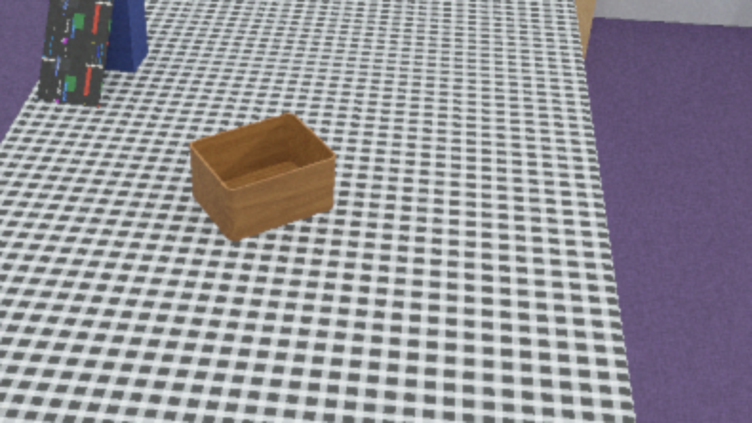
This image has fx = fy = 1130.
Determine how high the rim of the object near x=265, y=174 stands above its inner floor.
51 mm.
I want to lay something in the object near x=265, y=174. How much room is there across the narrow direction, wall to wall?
76 mm.
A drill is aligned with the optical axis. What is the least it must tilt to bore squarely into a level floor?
52 degrees.
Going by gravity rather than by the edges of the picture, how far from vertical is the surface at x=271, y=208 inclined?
0 degrees.
